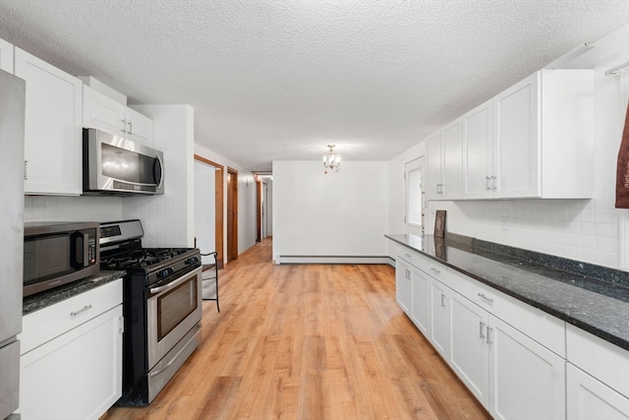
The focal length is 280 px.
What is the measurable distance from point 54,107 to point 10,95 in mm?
910

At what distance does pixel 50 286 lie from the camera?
4.51ft

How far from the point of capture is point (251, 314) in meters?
3.35

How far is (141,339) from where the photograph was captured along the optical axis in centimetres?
180

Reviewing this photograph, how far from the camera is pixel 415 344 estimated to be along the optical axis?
2.61m

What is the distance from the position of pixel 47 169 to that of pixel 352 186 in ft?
16.9

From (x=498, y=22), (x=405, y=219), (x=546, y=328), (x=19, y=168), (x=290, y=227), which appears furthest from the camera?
(x=290, y=227)

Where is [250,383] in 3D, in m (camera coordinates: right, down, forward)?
(-0.48, 1.29, 2.07)

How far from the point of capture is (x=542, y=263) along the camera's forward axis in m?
2.03

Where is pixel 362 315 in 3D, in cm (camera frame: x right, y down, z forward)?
(57, 125, 330)

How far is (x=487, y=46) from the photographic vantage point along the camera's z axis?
69.2 inches

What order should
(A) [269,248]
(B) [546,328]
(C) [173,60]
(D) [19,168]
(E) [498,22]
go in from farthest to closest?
(A) [269,248], (C) [173,60], (E) [498,22], (B) [546,328], (D) [19,168]

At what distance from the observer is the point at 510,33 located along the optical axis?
162 centimetres

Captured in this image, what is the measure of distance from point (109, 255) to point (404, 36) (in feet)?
8.86

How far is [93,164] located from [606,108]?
319 centimetres

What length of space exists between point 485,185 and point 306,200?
4268 millimetres

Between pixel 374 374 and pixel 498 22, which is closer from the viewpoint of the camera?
pixel 498 22

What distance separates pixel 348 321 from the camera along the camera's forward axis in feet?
10.3

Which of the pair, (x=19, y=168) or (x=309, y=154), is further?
(x=309, y=154)

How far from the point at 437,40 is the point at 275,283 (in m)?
3.99

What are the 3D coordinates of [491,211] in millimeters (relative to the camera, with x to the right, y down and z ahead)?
(1692, 19, 2654)

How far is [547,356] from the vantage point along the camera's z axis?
47.8 inches

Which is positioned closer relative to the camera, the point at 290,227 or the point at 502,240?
the point at 502,240
